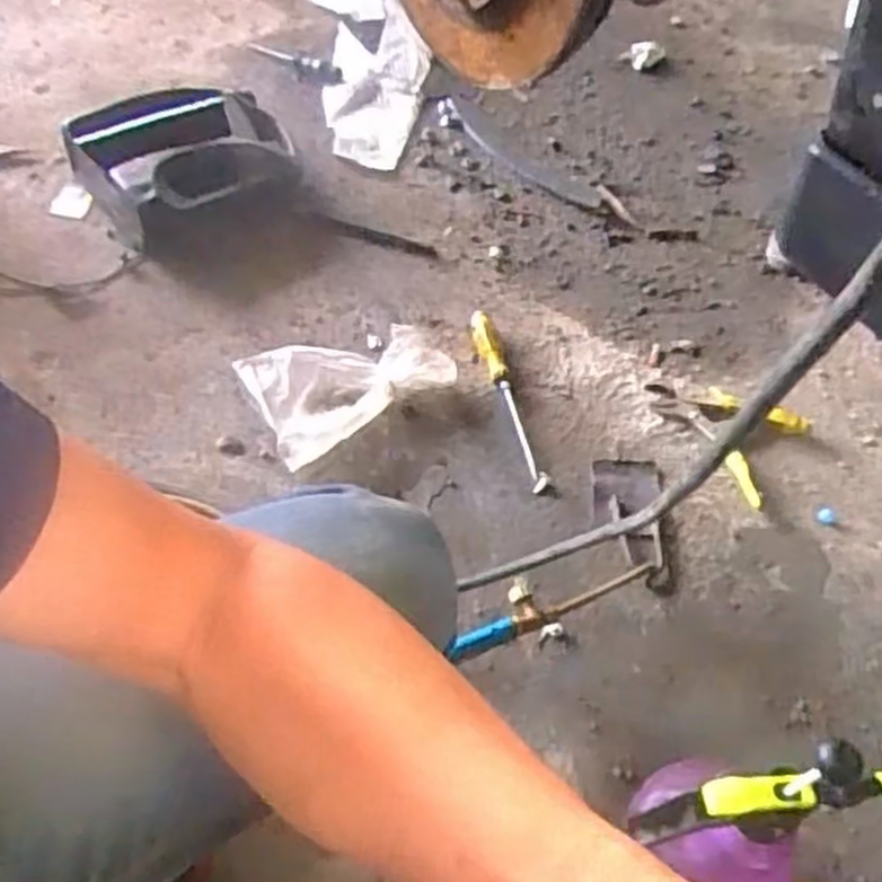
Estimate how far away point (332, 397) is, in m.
1.066
